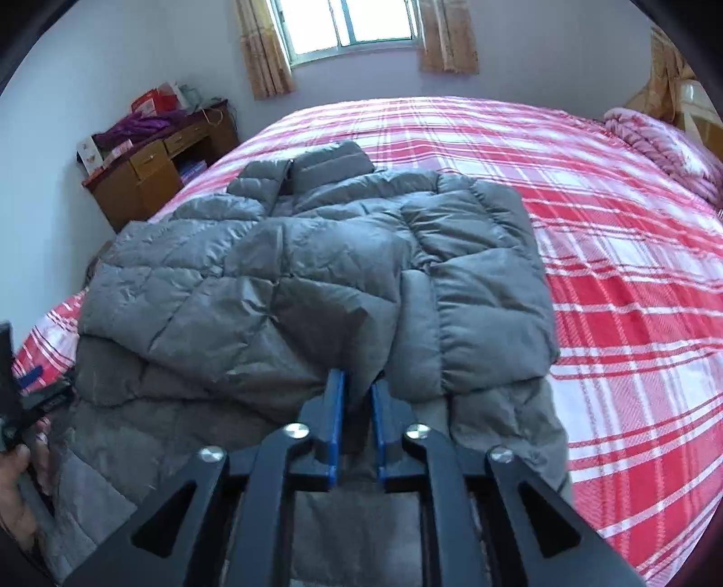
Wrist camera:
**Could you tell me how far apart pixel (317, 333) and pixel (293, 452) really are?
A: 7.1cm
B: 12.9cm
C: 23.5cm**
A

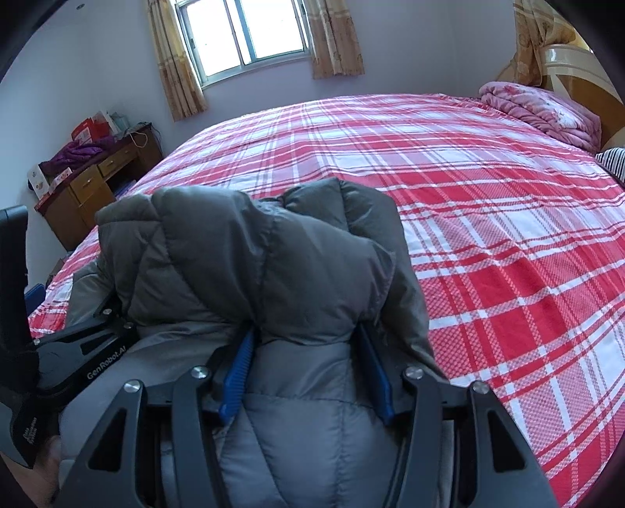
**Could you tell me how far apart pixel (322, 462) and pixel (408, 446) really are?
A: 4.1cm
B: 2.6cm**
A

